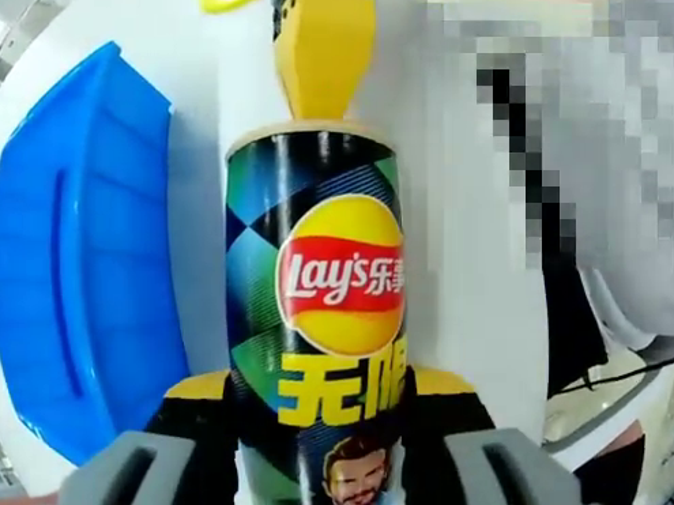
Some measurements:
The distance from the spot at (x=492, y=234) to the white desk at (x=195, y=94) is 8.0 in.
The spot at (x=219, y=34) and the spot at (x=445, y=185) differ in depth, and the closer of them is the spot at (x=445, y=185).
The distance from the camera to the white desk at (x=195, y=94) is 6.1 in.
The spot at (x=93, y=214) and the spot at (x=492, y=234) differ in depth, and the closer of them is the spot at (x=93, y=214).
Of the spot at (x=195, y=150) and the spot at (x=311, y=383), the more remote from the camera is the spot at (x=195, y=150).
Judging by eye, the spot at (x=474, y=143) is 5.4 in from the camera.
Straight-line distance, the spot at (x=93, y=214) to the spot at (x=474, y=143): 7.4 in.
